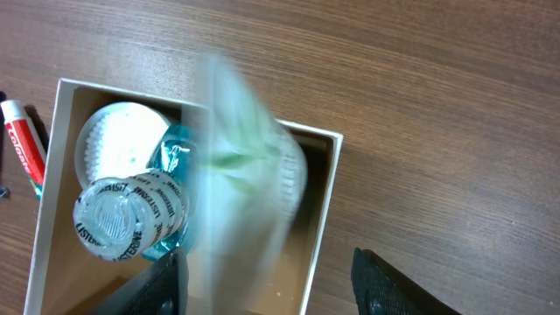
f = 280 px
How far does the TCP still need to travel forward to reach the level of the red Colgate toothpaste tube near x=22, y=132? Approx. 19.0 centimetres.
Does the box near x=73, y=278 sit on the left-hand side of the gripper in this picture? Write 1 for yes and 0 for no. 1
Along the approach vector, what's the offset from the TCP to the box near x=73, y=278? Estimated 9.2 centimetres.
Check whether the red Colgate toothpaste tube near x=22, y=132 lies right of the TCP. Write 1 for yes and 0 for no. 0
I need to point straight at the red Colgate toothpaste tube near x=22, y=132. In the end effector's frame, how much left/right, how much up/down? Go 25.4 centimetres to the left and 2.3 centimetres down.
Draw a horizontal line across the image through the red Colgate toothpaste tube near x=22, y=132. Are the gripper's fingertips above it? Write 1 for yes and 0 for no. 0.
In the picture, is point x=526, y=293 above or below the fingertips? In the picture, point x=526, y=293 is below the fingertips.
